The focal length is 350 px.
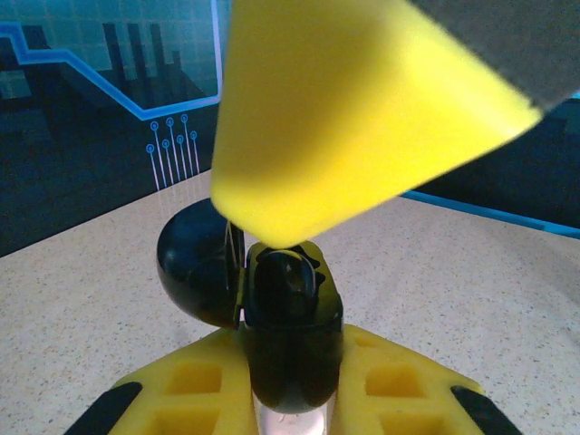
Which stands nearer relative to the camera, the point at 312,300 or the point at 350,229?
the point at 312,300

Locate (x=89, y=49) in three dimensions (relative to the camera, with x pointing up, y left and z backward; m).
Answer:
(0.256, 0.306, -0.532)

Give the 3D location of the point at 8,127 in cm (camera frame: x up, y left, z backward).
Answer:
(12.1, 37.9, -47.1)

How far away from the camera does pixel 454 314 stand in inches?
15.82

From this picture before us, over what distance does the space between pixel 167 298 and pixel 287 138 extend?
1.388ft

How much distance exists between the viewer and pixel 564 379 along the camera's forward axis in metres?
0.33

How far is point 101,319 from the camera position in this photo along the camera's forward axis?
0.39m

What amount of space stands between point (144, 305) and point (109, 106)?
355mm

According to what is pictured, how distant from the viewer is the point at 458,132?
0.04m

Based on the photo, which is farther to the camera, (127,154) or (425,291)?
(127,154)

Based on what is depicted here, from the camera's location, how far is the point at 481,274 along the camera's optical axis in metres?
0.47

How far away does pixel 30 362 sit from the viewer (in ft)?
1.12

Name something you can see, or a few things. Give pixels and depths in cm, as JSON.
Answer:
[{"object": "black charging case", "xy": [290, 335], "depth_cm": 6.1}]

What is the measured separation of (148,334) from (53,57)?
415 mm

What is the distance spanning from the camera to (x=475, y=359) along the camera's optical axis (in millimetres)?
346

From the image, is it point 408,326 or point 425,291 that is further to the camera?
point 425,291

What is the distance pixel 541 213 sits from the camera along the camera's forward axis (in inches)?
24.17

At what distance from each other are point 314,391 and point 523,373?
0.36 meters
